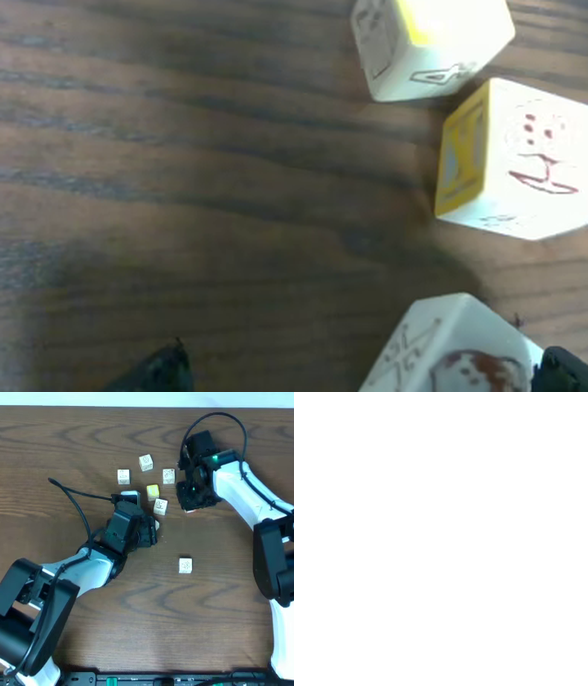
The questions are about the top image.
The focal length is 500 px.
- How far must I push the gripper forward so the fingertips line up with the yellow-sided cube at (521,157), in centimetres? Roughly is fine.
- 4 cm
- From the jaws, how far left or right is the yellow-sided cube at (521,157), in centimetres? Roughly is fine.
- right 4 cm
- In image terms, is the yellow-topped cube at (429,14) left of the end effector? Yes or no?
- no
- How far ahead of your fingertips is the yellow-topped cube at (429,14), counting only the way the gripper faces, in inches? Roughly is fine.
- 2 in
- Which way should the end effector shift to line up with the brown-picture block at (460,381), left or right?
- right
